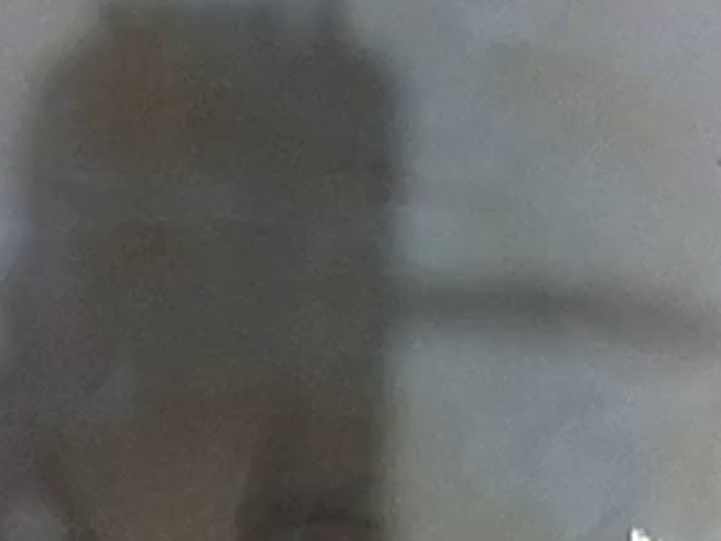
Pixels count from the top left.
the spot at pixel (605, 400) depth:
9.4 cm
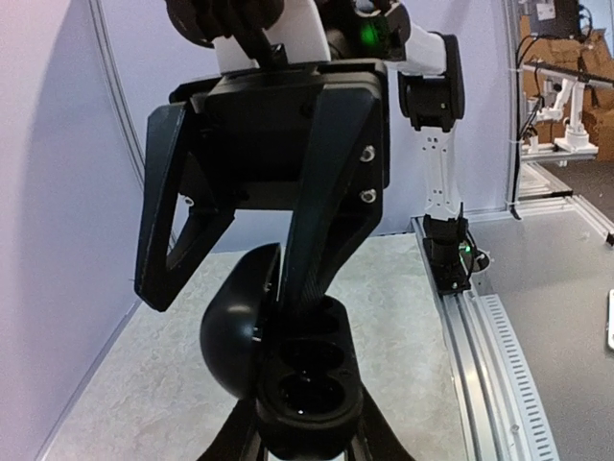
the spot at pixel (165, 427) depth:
43.8 cm
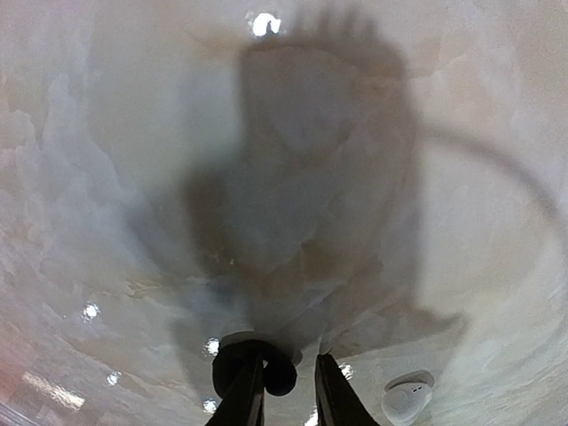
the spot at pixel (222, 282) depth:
8.3 cm
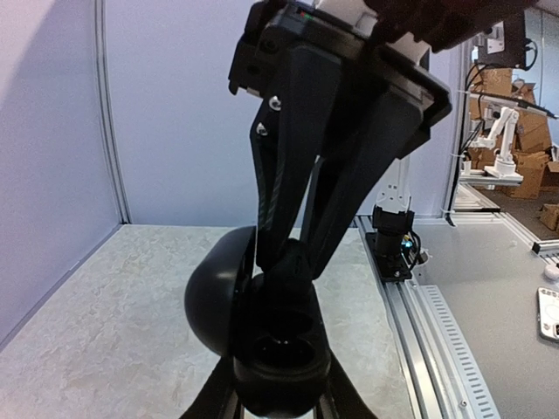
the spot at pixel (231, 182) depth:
84.1 cm
